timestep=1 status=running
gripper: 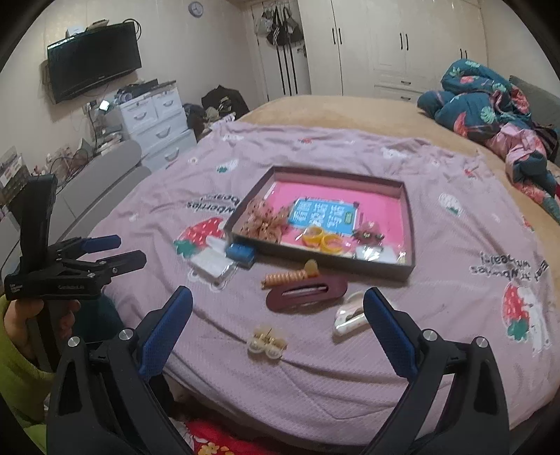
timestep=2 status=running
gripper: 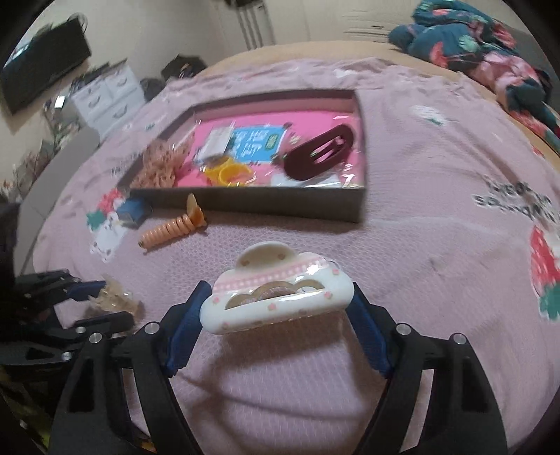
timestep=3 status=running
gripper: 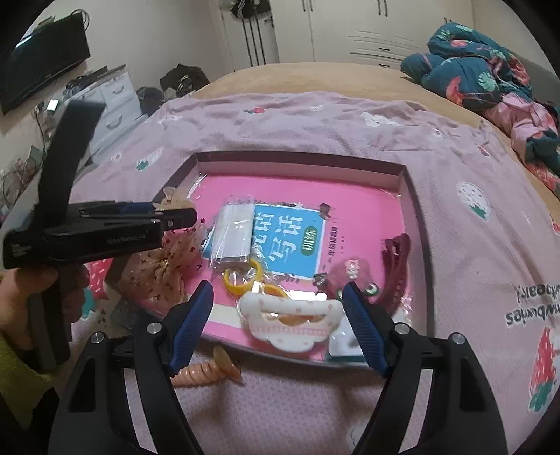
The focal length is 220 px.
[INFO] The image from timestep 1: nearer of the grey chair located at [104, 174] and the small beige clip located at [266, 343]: the small beige clip
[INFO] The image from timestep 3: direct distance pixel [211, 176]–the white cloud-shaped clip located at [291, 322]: 25.1cm
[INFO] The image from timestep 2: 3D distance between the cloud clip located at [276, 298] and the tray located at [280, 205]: 9.4cm
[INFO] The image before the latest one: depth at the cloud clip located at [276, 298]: 9.8cm
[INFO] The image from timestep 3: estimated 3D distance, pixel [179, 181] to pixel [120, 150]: 34.6cm
